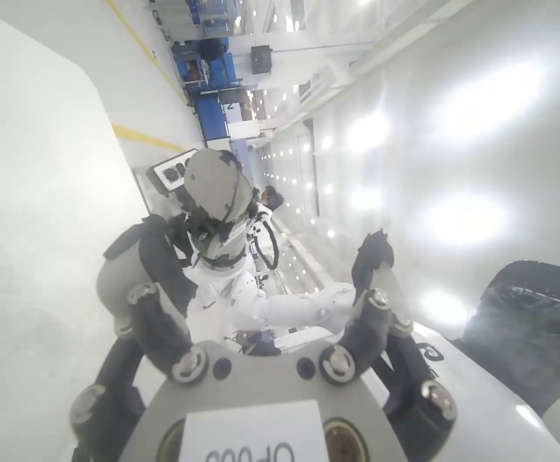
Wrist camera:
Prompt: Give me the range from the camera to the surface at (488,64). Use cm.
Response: I'd estimate 294.5 centimetres.

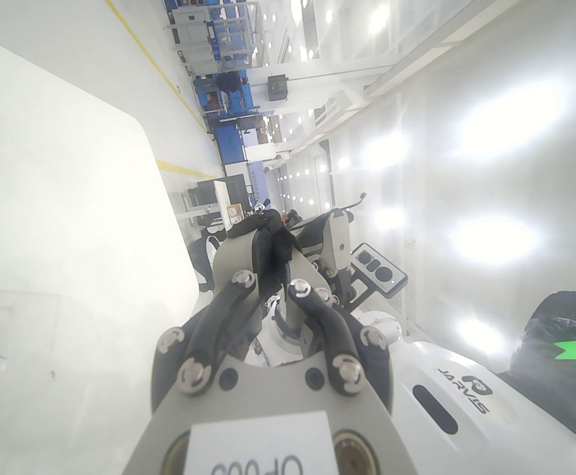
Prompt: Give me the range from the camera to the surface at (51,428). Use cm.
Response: I'd estimate 22.0 centimetres.

